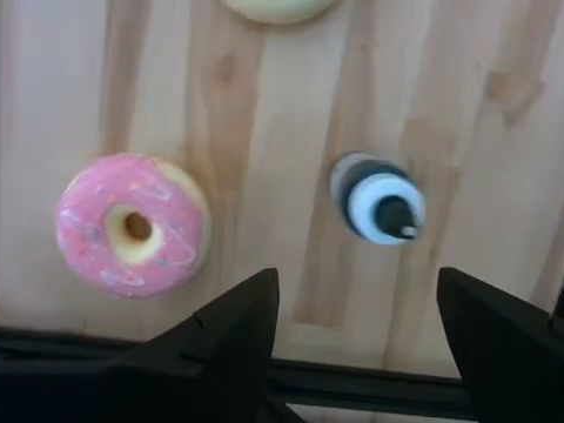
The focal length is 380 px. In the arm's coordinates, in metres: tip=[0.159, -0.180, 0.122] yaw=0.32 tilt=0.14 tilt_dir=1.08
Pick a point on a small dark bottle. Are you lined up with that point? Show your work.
Small dark bottle: pixel (380, 208)
Spot straight below the gripper: (320, 193)
Gap right in the picture ~ 0.014 m
Gap up in the picture ~ 0.013 m, ignoring height (the point only appears below the landing spot because of the viewpoint)
Picture right, in the arm's axes = (cos(yaw), sin(yaw)) = (cos(0.32), sin(0.32)) = (0.949, 0.315)
Picture up, in the arm's axes = (-sin(yaw), cos(yaw)) = (-0.315, 0.949)
Move = gap right * picture right + gap up * picture up = 0.014 * (0.949, 0.315) + 0.013 * (-0.315, 0.949) = (0.009, 0.017) m
New position = tip + move = (0.159, -0.180) + (0.009, 0.017) = (0.168, -0.163) m
Distance to move = sqrt(0.009**2 + 0.017**2) = 0.019 m
Lined up (within 0.02 m)? 0.019 < 0.02, so yes
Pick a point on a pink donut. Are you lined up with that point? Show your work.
Pink donut: pixel (133, 223)
Spot straight below the gripper: (320, 193)
Gap right in the picture ~ -0.109 m
Gap up in the picture ~ -0.012 m
Picture right, in the arm's axes = (cos(yaw), sin(yaw)) = (cos(0.32), sin(0.32)) = (0.949, 0.315)
Picture up, in the arm's axes = (-sin(yaw), cos(yaw)) = (-0.315, 0.949)
Move = gap right * picture right + gap up * picture up = -0.109 * (0.949, 0.315) + (-0.012) * (-0.315, 0.949) = (-0.100, -0.046) m
New position = tip + move = (0.159, -0.180) + (-0.100, -0.046) = (0.059, -0.226) m
Distance to move = sqrt((-0.100)**2 + (-0.046)**2) = 0.110 m
Lined up (within 0.02 m)? 0.110 >= 0.02, so no
